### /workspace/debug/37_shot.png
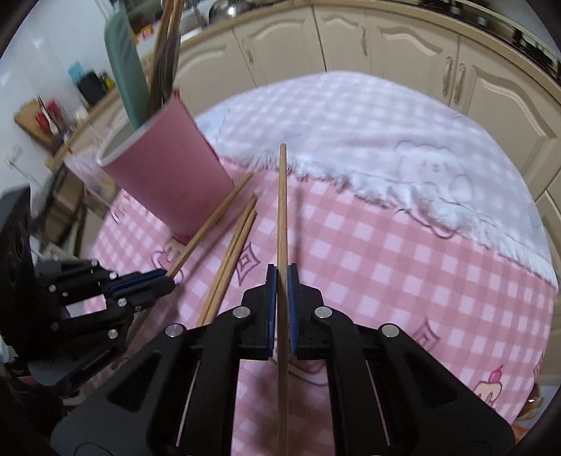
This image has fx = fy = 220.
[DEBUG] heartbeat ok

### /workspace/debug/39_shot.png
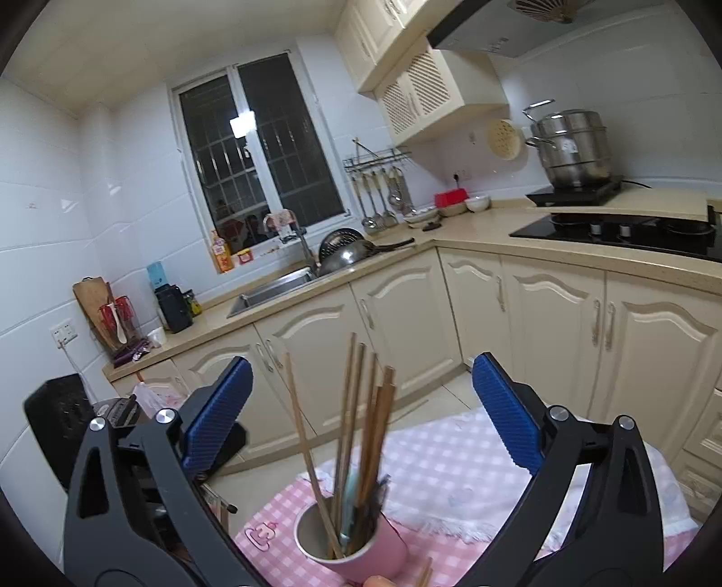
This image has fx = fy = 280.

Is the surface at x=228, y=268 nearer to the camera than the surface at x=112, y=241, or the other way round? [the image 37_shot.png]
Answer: The surface at x=228, y=268.
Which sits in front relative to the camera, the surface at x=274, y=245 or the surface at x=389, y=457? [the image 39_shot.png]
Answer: The surface at x=389, y=457.
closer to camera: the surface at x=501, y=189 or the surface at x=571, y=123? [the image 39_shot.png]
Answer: The surface at x=571, y=123.
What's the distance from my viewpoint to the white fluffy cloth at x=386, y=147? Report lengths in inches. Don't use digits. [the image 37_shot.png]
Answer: Seven inches.
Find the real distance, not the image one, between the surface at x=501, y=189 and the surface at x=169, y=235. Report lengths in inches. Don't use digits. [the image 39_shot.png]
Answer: Seventy-six inches.
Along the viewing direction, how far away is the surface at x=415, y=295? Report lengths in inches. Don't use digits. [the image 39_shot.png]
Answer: Forty-nine inches.
